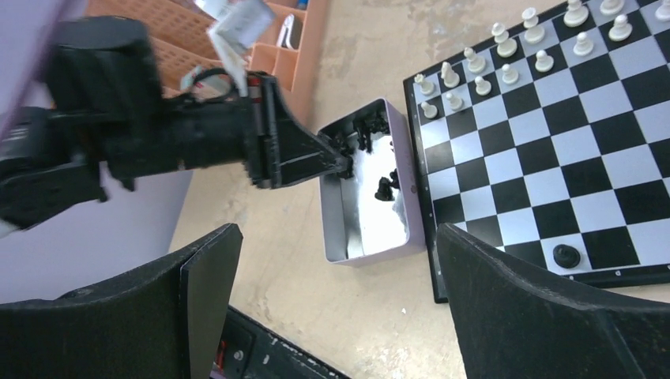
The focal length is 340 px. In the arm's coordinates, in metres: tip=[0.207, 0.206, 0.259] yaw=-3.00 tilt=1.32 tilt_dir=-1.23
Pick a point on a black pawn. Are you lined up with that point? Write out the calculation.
Black pawn: at (566, 254)
Spot straight below the gripper: (495, 280)
Error right in the picture ≈ 0.064 m
Error up in the picture ≈ 0.016 m
Picture right, in the arm's axes = (cos(yaw), sin(yaw)) = (cos(-3.00), sin(-3.00)) = (-0.990, -0.141)
Picture up, in the arm's axes = (-sin(yaw), cos(yaw)) = (0.141, -0.990)
Move = error right × picture right + error up × picture up = 0.064 × (-0.990, -0.141) + 0.016 × (0.141, -0.990) = (-0.061, -0.025) m
Goal = tip + move = (0.207, 0.206) + (-0.061, -0.025) = (0.146, 0.181) m
Length of the move = √((-0.061)² + (-0.025)²) = 0.066 m
Lined up (within 0.02 m)? 0.066 ≥ 0.02, so no
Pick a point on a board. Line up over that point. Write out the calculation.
Board: at (543, 162)
Spot straight below the gripper: (495, 280)
Error right in the picture ≈ 0.062 m
Error up in the picture ≈ 0.104 m
Picture right, in the arm's axes = (cos(yaw), sin(yaw)) = (cos(-3.00), sin(-3.00)) = (-0.990, -0.141)
Picture up, in the arm's axes = (-sin(yaw), cos(yaw)) = (0.141, -0.990)
Move = error right × picture right + error up × picture up = 0.062 × (-0.990, -0.141) + 0.104 × (0.141, -0.990) = (-0.047, -0.112) m
Goal = tip + move = (0.207, 0.206) + (-0.047, -0.112) = (0.160, 0.094) m
Length of the move = √((-0.047)² + (-0.112)²) = 0.121 m
Lined up before moving (within 0.02 m)? 0.121 ≥ 0.02, so no
